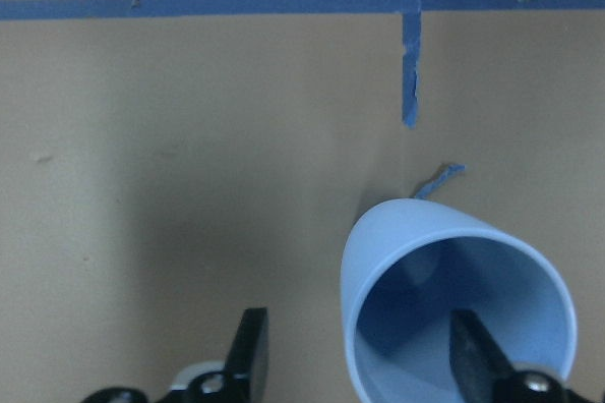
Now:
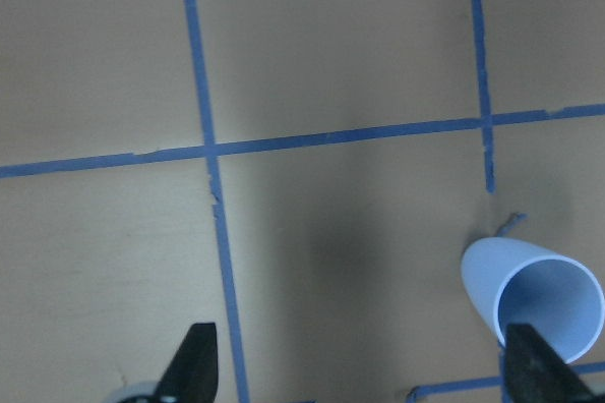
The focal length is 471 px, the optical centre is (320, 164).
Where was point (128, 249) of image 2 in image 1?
out of view
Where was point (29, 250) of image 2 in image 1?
out of view
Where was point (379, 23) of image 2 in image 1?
out of view
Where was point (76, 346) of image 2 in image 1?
out of view
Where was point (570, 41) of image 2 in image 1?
out of view
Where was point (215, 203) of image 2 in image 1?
out of view
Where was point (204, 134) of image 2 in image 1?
out of view
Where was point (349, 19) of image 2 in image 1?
out of view
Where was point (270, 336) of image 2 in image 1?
out of view
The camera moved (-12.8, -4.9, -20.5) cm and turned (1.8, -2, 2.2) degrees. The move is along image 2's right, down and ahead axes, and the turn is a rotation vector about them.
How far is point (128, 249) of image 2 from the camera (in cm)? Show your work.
Match in image 1: out of view, so can't triangulate
Depth by eye ≈ 44.4 cm
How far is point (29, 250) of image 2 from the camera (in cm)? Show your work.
Match in image 1: out of view, so can't triangulate
Depth by eye ≈ 44.0 cm
